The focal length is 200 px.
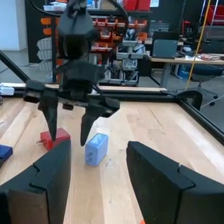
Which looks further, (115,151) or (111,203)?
(115,151)

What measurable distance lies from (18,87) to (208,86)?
3845 millimetres

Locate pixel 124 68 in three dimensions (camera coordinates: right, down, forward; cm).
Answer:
(13.2, -49.4, 236.4)

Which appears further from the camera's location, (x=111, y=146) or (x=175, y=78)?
(x=175, y=78)

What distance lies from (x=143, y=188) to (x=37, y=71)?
12.632ft

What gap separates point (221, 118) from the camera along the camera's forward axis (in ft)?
9.37

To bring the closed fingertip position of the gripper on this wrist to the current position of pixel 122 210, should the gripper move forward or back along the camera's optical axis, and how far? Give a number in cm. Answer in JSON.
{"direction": "forward", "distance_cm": 20.3}

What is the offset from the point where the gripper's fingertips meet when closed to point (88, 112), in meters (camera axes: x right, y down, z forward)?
(-0.037, -0.017, 0.265)

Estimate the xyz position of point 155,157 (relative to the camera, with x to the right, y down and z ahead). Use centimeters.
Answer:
(1.7, 1.8, 8.5)

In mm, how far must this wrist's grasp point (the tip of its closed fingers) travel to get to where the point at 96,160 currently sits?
301

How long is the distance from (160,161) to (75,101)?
0.32 meters

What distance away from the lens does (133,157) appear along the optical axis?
0.10 meters

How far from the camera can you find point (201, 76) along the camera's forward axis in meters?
3.08

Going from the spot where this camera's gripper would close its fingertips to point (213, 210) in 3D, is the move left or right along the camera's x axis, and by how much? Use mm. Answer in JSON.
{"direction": "right", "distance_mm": 30}

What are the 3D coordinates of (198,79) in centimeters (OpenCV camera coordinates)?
(125.8, -47.4, 322.6)

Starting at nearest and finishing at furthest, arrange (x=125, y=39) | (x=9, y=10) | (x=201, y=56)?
(x=125, y=39)
(x=201, y=56)
(x=9, y=10)

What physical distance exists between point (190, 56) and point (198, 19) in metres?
3.02

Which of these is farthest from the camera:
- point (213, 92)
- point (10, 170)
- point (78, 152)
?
point (213, 92)

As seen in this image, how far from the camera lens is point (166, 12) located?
15.726ft

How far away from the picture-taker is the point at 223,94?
364.4cm

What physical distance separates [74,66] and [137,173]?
0.28 meters

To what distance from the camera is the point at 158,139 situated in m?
0.52

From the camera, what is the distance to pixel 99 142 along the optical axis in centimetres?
41.1

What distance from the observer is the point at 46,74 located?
2.72m

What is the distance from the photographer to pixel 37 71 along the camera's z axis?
364.2 cm

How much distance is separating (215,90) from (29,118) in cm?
376.8

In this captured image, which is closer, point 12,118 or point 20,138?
point 20,138
